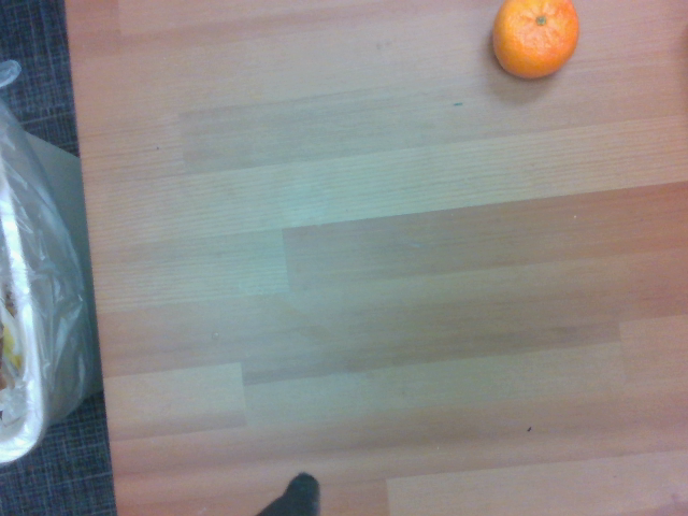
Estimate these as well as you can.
small orange tangerine visible: yes
the spot at pixel x=385, y=294 depth (from camera): 18.5 inches
the spot at pixel x=317, y=102 depth value: 18.8 inches
